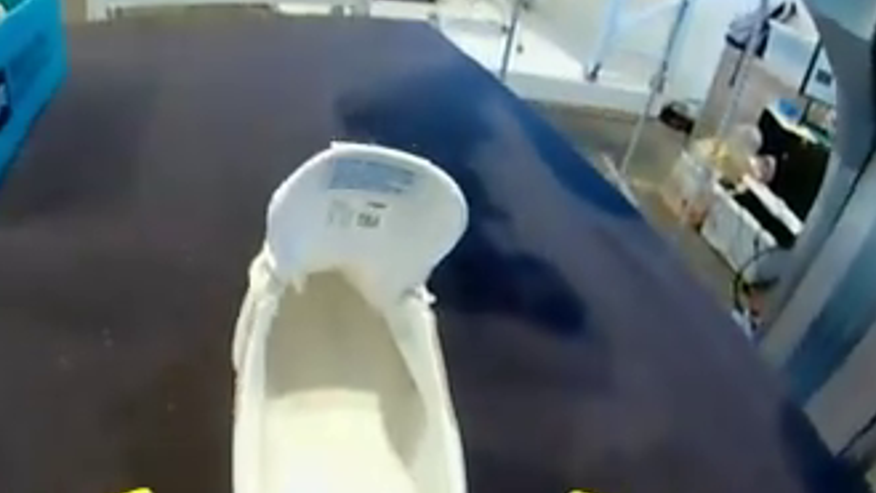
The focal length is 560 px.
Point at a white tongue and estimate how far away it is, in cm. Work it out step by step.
Pixel: (374, 214)
Edges: (271, 197), (455, 244)
Size in the image = √((455 − 271)² + (244 − 197)²) = 190 px
Actual size ≈ 7.1 cm
Distance from the camera = focal length × actual size / size in the image = 560 × 7.1 / 190 = 20.9 cm
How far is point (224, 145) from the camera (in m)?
0.535
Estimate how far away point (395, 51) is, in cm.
83.4
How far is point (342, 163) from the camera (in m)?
0.192
